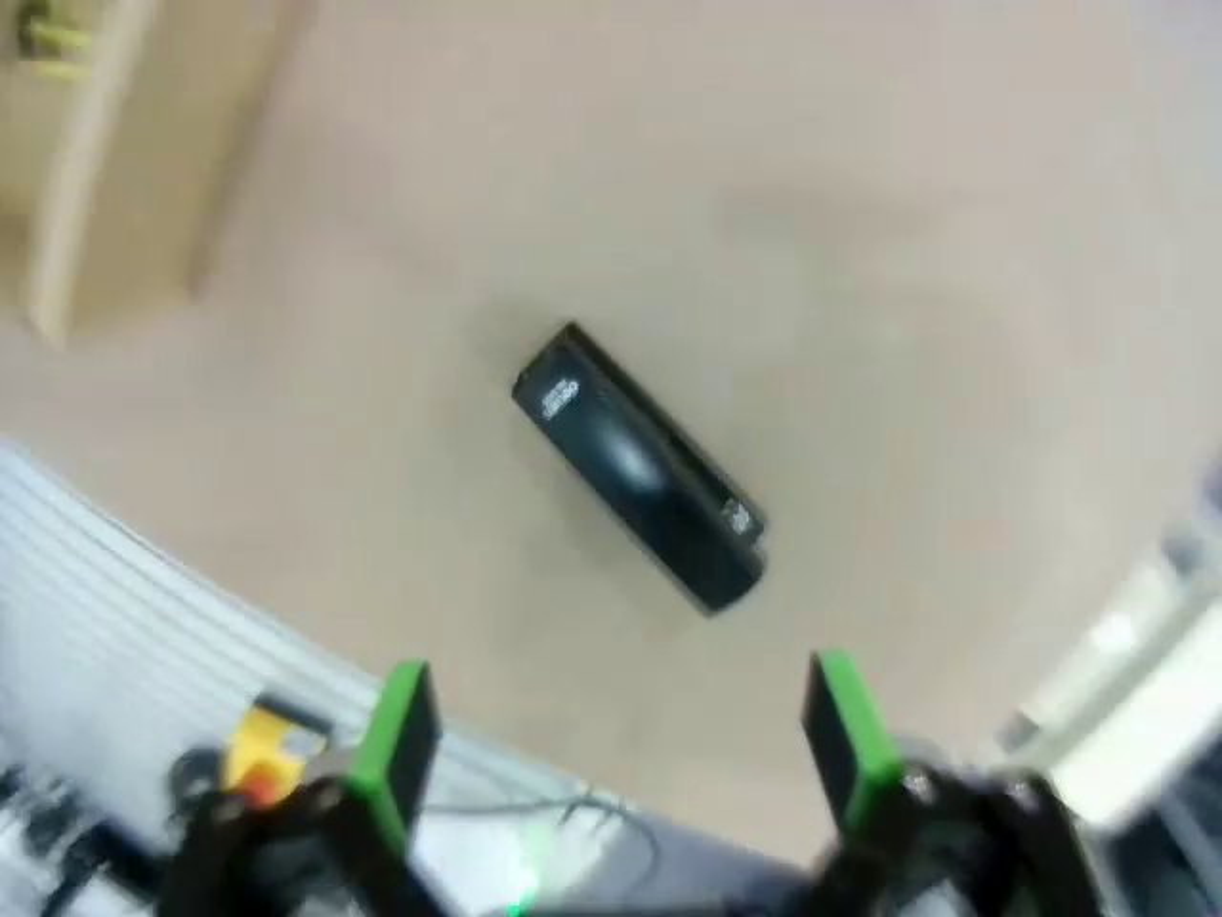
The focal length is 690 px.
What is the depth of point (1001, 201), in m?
0.238
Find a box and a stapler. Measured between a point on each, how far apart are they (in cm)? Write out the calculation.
Box: pixel (115, 172), depth ≈ 17.7 cm
Stapler: pixel (640, 469), depth ≈ 24.2 cm
Gap across the image ≈ 20.5 cm
Depth gap = 24.2 - 17.7 = 6.5 cm
Straight-line distance = √(gap across the image² + depth gap²) = √(20.5² + 6.5²) = 21.5 cm
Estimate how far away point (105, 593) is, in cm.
50.1
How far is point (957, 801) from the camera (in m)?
0.089
